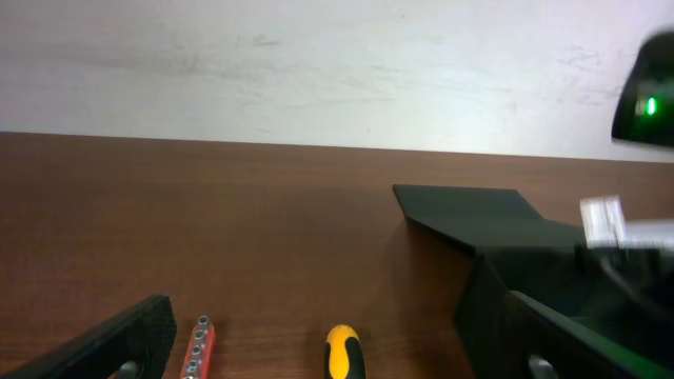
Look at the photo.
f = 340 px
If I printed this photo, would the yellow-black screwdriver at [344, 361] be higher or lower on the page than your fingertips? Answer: lower
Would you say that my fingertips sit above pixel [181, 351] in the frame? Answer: yes
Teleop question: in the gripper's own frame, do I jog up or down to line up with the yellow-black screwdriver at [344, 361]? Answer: down
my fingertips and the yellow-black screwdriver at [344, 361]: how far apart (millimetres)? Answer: 163 millimetres
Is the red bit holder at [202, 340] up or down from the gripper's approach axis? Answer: down
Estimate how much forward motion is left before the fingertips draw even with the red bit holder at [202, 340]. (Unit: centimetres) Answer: 10.8 centimetres
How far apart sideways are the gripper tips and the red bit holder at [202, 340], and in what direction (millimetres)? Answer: left by 101 millimetres
